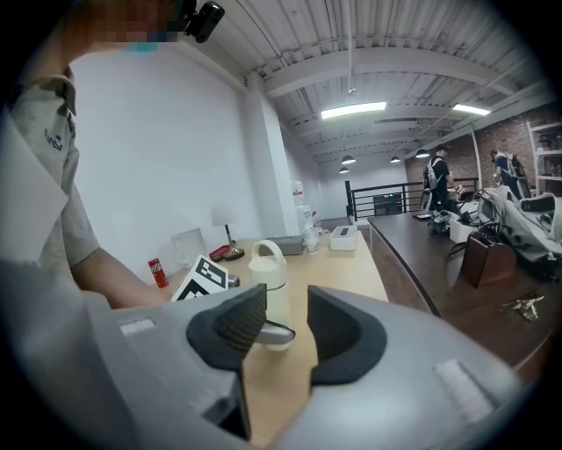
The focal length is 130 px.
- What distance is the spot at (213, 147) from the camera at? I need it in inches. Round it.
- 38 in from the camera.
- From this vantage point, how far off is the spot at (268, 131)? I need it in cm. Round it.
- Roughly 141 cm.
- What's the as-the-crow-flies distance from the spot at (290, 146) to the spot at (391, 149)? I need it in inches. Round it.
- Somewhere around 166 in.
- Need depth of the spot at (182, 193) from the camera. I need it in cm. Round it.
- Estimated at 72 cm.
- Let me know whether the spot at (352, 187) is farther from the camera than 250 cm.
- yes
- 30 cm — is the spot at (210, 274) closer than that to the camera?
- yes
